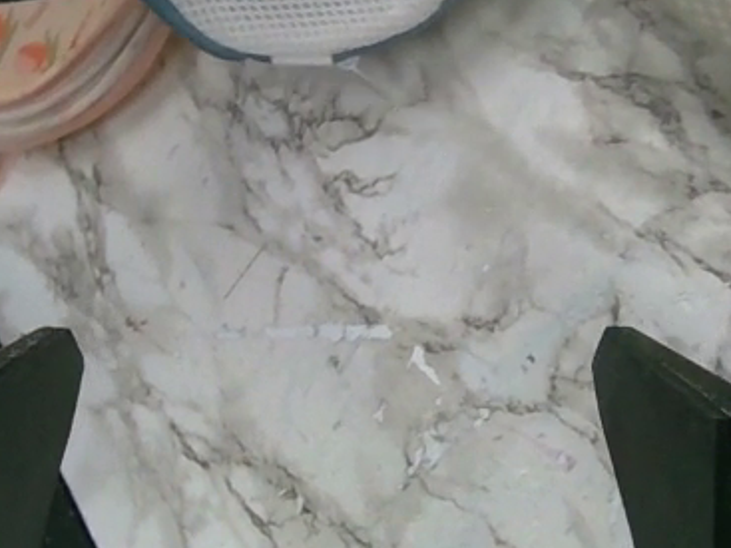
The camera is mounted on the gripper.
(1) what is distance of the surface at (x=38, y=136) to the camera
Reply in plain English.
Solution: From the lens, the surface at (x=38, y=136) is about 45.3 cm away.
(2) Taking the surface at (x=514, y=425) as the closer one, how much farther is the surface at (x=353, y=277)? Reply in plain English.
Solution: Relative to the surface at (x=514, y=425), the surface at (x=353, y=277) is further back by 4.7 cm.
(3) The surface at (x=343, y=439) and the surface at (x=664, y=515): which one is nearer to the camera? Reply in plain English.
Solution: The surface at (x=343, y=439) and the surface at (x=664, y=515) differ in depth, and the closer of them is the surface at (x=664, y=515).
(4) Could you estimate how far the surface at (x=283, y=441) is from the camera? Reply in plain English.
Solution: The range from the camera to the surface at (x=283, y=441) is 36.2 cm.
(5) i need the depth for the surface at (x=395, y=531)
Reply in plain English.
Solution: Measured from the camera, the surface at (x=395, y=531) is 32.9 cm away.
